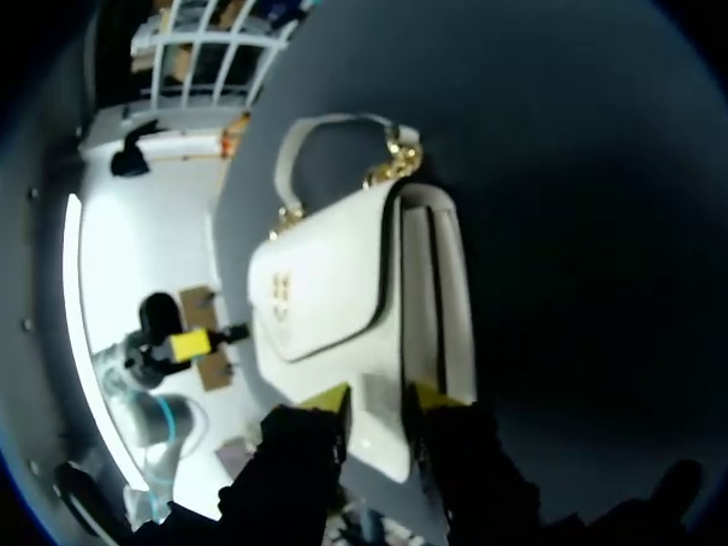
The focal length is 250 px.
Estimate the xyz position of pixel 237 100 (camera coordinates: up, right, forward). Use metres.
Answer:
(2.449, -1.803, 2.687)

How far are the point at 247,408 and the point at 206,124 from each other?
3480mm

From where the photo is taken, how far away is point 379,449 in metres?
0.098

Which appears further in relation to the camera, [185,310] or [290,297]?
[185,310]

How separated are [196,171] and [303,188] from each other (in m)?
3.006

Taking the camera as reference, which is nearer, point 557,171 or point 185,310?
point 557,171

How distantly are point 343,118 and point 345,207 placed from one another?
10.9 centimetres

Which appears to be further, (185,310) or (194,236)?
(194,236)

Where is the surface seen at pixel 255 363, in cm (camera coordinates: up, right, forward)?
(-22.5, -27.7, 57.9)

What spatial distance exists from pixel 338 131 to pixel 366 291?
0.494 ft

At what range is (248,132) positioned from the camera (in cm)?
39.8

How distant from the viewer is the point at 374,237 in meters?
0.092

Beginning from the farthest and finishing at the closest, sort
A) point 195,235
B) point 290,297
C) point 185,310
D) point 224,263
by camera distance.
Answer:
point 195,235, point 185,310, point 224,263, point 290,297

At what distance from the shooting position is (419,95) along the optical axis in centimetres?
12.1

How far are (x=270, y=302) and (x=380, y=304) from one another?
0.366 feet

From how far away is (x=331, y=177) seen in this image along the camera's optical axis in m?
0.198

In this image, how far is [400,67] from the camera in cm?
12.6

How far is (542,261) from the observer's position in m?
0.088

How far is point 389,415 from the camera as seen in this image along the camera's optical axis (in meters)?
0.092

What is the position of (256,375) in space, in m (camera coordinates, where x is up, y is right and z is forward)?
(-0.270, -0.291, 0.606)

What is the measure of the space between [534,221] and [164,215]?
9.676 feet

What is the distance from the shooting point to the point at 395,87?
0.435 feet

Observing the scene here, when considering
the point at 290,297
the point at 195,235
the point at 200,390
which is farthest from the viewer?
the point at 195,235
